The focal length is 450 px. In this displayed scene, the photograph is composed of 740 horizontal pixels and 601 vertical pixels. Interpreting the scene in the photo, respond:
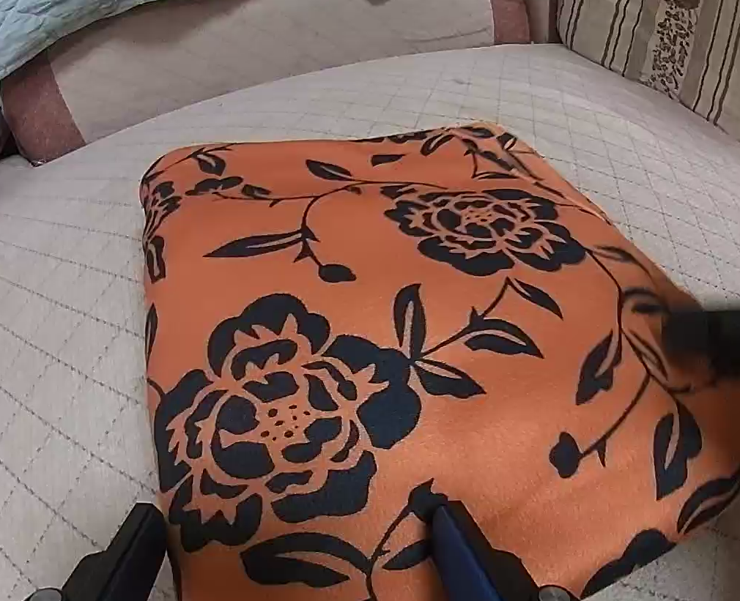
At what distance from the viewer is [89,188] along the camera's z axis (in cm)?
34.7

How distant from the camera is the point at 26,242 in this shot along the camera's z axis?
299 mm

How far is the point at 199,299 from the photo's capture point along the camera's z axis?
0.143 metres

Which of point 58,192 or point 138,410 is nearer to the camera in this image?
point 138,410

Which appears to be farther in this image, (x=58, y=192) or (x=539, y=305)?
(x=58, y=192)

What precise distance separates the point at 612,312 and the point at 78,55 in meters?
0.588

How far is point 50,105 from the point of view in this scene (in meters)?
0.422

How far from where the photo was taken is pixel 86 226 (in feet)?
0.980

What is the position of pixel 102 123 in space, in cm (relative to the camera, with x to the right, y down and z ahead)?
(-32.0, -24.4, 46.5)

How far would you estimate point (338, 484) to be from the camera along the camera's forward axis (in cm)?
10.0

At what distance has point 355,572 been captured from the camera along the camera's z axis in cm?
8.6

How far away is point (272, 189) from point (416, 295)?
98 mm

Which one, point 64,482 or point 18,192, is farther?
point 18,192

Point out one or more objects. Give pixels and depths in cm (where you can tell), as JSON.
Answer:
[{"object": "pink bolster", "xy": [268, 58], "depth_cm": 50.9}, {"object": "striped cushion", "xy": [722, 43]}]

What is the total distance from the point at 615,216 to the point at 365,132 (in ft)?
0.679

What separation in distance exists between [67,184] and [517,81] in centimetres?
48.9

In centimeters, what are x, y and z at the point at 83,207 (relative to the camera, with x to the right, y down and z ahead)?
(-23.6, -9.1, 32.1)

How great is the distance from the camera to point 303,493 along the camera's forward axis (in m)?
0.097
